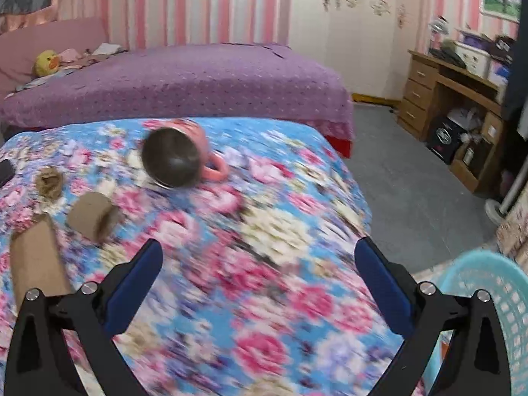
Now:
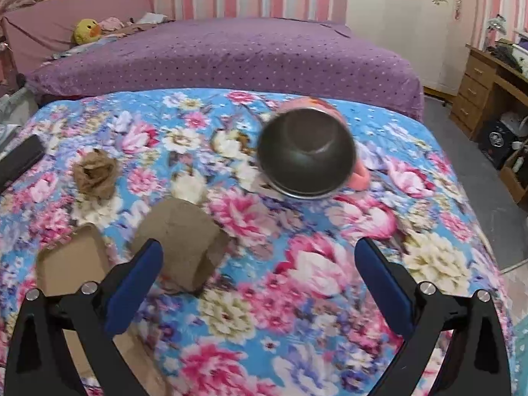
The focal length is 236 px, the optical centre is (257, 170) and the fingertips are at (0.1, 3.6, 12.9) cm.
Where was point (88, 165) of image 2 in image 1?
[44, 175]
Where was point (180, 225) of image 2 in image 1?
[87, 204]
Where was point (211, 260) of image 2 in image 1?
[107, 227]
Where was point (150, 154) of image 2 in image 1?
[85, 169]
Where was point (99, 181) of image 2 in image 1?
[51, 186]
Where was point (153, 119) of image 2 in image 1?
[90, 144]
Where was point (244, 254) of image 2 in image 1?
[129, 223]
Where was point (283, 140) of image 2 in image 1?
[154, 151]
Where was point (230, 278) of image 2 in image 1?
[119, 237]
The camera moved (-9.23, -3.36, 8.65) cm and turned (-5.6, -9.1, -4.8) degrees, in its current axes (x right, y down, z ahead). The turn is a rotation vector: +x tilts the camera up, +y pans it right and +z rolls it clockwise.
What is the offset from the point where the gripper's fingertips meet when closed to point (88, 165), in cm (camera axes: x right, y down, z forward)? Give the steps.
Same point in image 1: (44, 175)
Lens distortion: too large to triangulate
Depth ≈ 16.9 cm
Right of the camera ≈ -14.9 cm
Down from the camera ≈ -0.4 cm
From the fingertips = (right, down, depth) - fingertips = (-14.9, -0.4, 16.9) - (0.1, 3.6, 12.9) = (-15.0, -4.0, 4.0) cm
Between the fingers? no
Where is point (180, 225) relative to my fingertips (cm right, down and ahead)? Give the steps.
Same point in image 1: (87, 204)
Lens distortion: large, but it has little effect on this depth
Corrected for the turn = (87, 204) rotated by (5.6, 9.1, 4.8) degrees = (138, 167)
Shift in y = 167 - 225 = -58 px
Pixels from centre = 167 - 170 = -3 px
Depth = (focal length × move down - pixels from centre × move ahead) / shift = (236 × (-3.36) - (-3) × 8.65) / (-58) = (-792.96 - (-25.95)) / (-58) = -767.01 / (-58) = 13.2 cm
Right of the camera ≈ -4.6 cm
Down from the camera ≈ 3.3 cm
From the fingertips = (right, down, depth) - fingertips = (-4.6, 3.3, 13.2) - (0.1, 3.6, 12.9) = (-4.7, -0.3, 0.3) cm
Between the fingers? maybe
